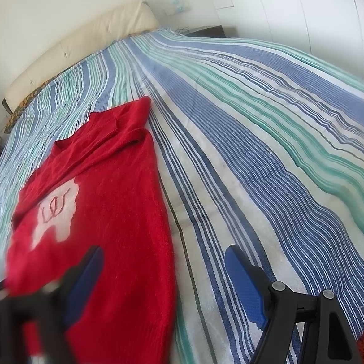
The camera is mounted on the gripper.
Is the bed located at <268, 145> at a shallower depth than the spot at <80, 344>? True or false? false
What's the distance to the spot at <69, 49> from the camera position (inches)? 43.5 in.
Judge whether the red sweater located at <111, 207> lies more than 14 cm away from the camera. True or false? true
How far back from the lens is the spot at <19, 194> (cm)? About 35.8 cm.
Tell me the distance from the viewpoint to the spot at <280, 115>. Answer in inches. Somewhere near 8.1 in.
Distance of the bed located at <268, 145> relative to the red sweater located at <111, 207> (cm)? Straight line: 19.3 cm.
